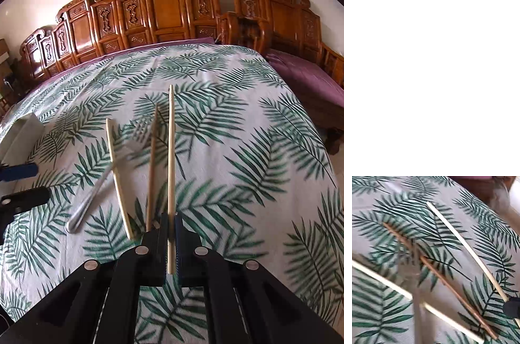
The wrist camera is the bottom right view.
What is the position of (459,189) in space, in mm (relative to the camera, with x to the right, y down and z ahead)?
(64, -168, 438)

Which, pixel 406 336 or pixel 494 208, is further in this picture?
pixel 494 208

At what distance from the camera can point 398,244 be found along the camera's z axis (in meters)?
0.24

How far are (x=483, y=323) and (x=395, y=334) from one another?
10.1cm

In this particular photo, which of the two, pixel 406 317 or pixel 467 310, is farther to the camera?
pixel 467 310

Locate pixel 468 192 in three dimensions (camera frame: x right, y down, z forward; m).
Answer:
(0.086, -0.165, 0.445)

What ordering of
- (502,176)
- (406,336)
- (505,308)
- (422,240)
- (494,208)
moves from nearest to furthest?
(406,336), (505,308), (422,240), (502,176), (494,208)

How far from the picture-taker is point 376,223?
0.845ft

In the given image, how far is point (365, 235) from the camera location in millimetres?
237

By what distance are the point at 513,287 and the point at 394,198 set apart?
0.24 metres

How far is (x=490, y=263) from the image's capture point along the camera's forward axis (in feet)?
0.92

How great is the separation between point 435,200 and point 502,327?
0.26m

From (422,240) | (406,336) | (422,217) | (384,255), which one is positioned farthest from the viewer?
(422,217)

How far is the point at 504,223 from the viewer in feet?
1.30

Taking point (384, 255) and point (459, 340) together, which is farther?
point (384, 255)

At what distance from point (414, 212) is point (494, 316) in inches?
7.72

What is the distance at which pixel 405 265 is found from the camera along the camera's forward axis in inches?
8.74

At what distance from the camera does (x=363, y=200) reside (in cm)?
29.3

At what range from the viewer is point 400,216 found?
11.24 inches

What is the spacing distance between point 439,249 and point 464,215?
4.99 inches

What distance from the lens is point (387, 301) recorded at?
182 mm

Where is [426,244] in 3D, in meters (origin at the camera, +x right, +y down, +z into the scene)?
(-0.013, -0.020, 0.259)

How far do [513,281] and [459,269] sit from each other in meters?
0.09
